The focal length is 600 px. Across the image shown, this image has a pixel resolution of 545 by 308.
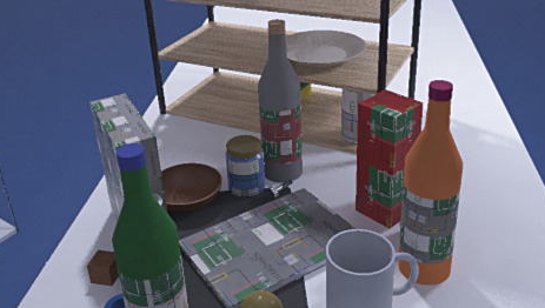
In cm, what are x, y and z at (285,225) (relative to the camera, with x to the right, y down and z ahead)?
(2.1, 11.5, 98.8)

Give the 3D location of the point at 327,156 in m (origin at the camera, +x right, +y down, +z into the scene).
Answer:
(0.109, 0.005, 1.186)

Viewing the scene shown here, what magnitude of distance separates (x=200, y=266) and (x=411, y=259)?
0.312 meters

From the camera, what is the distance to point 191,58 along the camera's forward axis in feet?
4.177

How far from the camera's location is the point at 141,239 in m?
0.672

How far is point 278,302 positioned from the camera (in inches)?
31.33

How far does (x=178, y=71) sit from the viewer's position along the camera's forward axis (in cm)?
158.7

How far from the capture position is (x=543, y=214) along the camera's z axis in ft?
3.302

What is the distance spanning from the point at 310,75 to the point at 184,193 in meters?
0.335

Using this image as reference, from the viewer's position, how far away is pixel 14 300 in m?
1.938

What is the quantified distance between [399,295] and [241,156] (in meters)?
0.346

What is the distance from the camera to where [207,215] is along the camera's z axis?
1.039m

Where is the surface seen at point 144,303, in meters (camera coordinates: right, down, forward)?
(-0.151, 0.175, 0.713)

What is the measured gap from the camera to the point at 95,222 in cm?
103.6

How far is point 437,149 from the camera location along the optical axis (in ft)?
2.552
